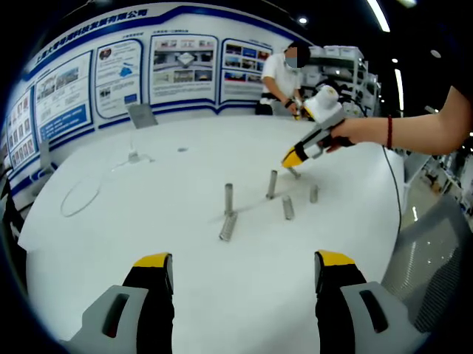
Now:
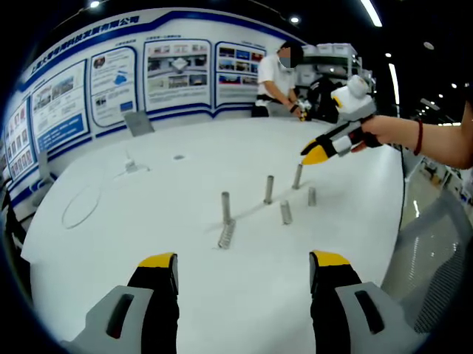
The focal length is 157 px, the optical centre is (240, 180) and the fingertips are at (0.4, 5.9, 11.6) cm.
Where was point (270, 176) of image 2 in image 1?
[273, 171]
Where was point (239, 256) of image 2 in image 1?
[240, 249]
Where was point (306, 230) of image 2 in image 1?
[308, 226]
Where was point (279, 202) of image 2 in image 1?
[281, 197]
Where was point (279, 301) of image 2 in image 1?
[281, 296]
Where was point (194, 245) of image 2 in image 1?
[195, 237]
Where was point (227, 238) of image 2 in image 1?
[228, 230]
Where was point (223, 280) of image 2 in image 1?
[224, 273]
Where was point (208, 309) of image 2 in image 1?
[209, 302]
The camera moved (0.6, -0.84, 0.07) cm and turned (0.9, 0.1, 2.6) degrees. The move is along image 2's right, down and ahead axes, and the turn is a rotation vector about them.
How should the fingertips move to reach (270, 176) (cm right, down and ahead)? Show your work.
Same point in image 1: (273, 171)
Lens distortion: small
Corrected for the turn = (273, 171) rotated by (-0.9, -0.1, -2.6) degrees = (272, 172)
Shift in y = 172 - 176 = -4 px, too small to triangulate
Depth by eye ≈ 27.6 cm
Right of the camera = (x - centre x) * depth / focal length = (270 - 240) * 27.6 / 157 = 5.3 cm
Down from the camera = (y - centre y) * depth / focal length = (176 - 180) * 27.6 / 157 = -0.7 cm
From the fingertips = (right, down, depth) - fingertips = (5.3, -0.7, 27.6) - (0.4, 5.9, 11.6) = (4.9, -6.6, 16.0) cm
Between the fingers? no
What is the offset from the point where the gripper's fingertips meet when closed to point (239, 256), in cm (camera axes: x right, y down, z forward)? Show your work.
Same point in image 1: (240, 249)
Lens distortion: small
Corrected for the turn = (240, 249) rotated by (-0.9, -0.1, -2.6) degrees = (243, 252)
Shift in x = 243 - 239 = 4 px, too small to triangulate
Depth by eye ≈ 20.1 cm
Right of the camera ≈ -0.3 cm
Down from the camera ≈ 10.5 cm
From the fingertips = (right, down, depth) - fingertips = (-0.3, 10.5, 20.1) - (0.4, 5.9, 11.6) = (-0.7, 4.6, 8.5) cm
Between the fingers? no
